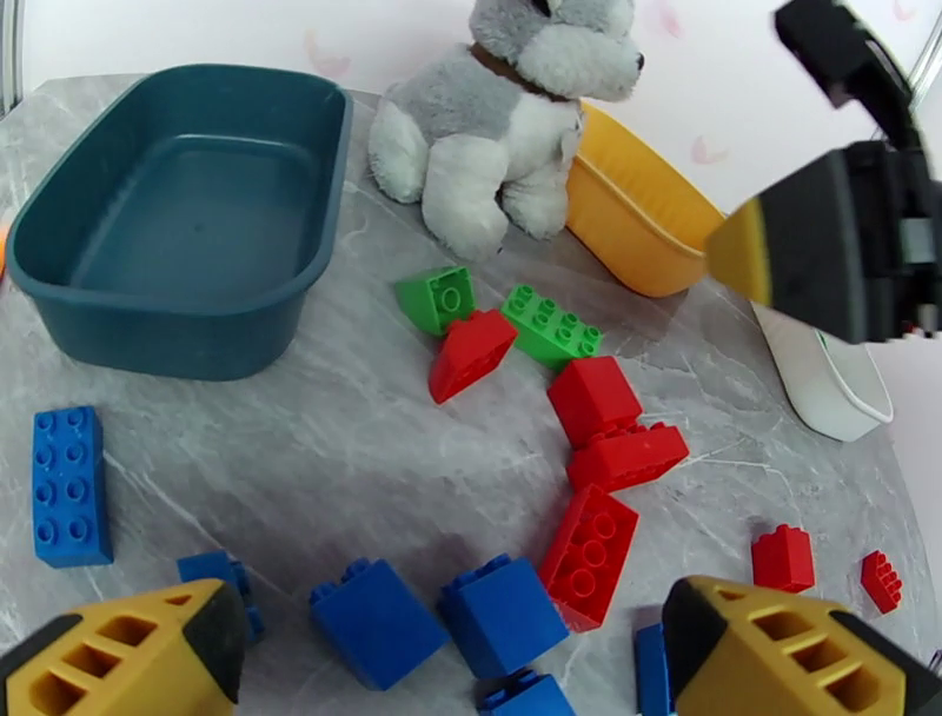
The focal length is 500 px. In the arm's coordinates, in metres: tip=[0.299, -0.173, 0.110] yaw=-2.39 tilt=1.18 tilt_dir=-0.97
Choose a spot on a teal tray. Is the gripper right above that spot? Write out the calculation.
Teal tray: at (165, 336)
Going straight down, the gripper lands at: (387, 646)
Gap right in the picture ≈ -0.102 m
Gap up in the picture ≈ 0.096 m
Picture right, in the arm's axes = (cos(yaw), sin(yaw)) = (cos(-2.39), sin(-2.39)) = (-0.731, -0.683)
Picture up, in the arm's axes = (-sin(yaw), cos(yaw)) = (0.683, -0.731)
Move = gap right × picture right + gap up × picture up = -0.102 × (-0.731, -0.683) + 0.096 × (0.683, -0.731) = (0.140, -0.001) m
New position = tip + move = (0.299, -0.173) + (0.140, -0.001) = (0.439, -0.174) m
Length of the move = √(0.140² + (-0.001)²) = 0.140 m
Lined up (within 0.02 m)? 0.140 ≥ 0.02, so no
